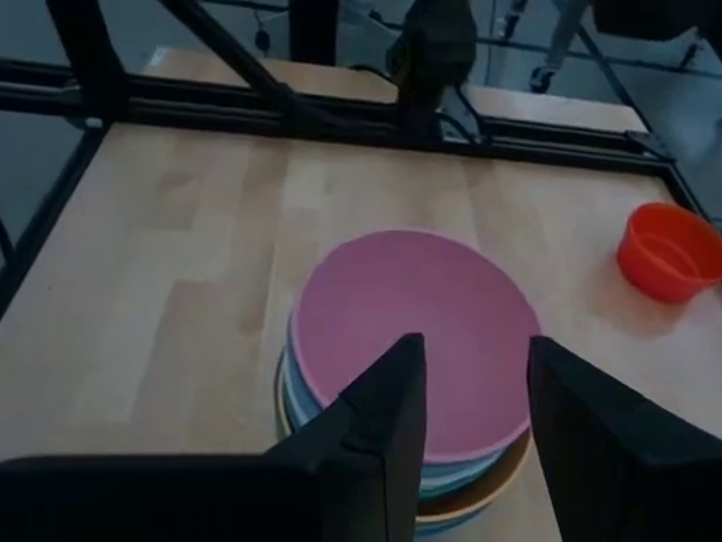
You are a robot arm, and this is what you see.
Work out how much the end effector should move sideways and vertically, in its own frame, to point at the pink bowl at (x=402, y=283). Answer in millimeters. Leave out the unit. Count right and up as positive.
(-28, -69)
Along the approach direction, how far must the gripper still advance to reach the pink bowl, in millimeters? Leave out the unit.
217
